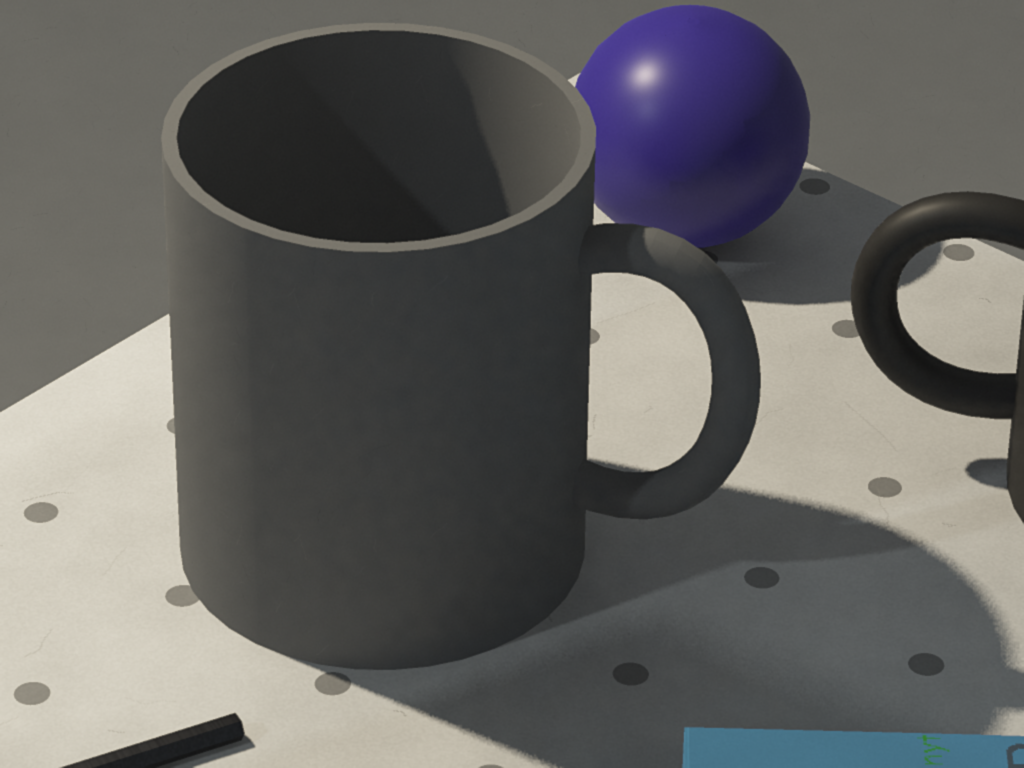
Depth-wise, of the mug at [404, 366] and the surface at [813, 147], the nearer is the mug at [404, 366].
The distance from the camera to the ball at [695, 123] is 92.1 centimetres.
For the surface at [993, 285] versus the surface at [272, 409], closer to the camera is the surface at [272, 409].
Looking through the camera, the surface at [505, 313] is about 78.9 centimetres away.
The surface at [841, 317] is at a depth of 93.7 centimetres.
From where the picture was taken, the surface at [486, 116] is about 84.4 centimetres away.
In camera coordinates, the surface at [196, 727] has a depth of 80.7 centimetres.
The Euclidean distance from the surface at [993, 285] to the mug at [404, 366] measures 21.0 centimetres.
